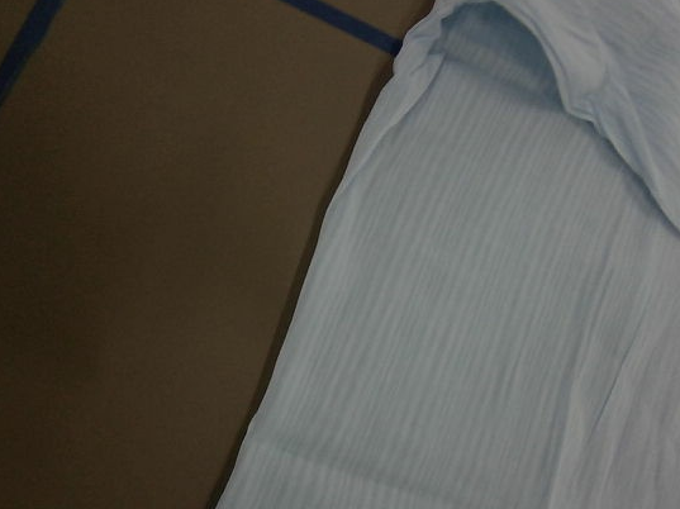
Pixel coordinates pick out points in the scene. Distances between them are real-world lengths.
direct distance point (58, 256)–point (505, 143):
0.22 metres
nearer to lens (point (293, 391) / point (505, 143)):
point (293, 391)
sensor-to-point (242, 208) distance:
0.27 metres
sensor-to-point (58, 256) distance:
0.25 metres
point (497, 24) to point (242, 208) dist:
0.17 metres
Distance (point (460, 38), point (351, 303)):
0.15 metres
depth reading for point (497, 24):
0.31 metres
